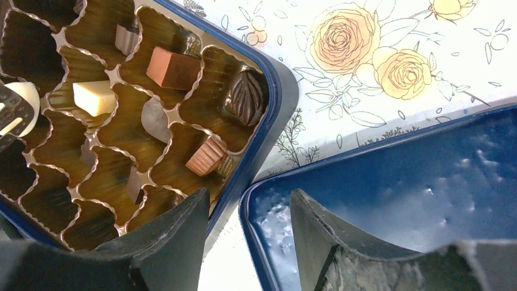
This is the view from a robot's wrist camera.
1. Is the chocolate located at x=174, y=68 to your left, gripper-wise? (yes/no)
Yes
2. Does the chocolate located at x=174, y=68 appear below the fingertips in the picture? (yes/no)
No.
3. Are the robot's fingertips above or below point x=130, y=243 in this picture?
The robot's fingertips appear above point x=130, y=243 in the picture.
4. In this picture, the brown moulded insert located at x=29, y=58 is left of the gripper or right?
To line up with the brown moulded insert located at x=29, y=58, the gripper must shift left.
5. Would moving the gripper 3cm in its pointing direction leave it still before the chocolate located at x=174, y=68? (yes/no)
Yes
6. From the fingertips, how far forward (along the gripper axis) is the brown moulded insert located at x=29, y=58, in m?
Along where the gripper points, the separation between its tips and the brown moulded insert located at x=29, y=58 is 0.088m.
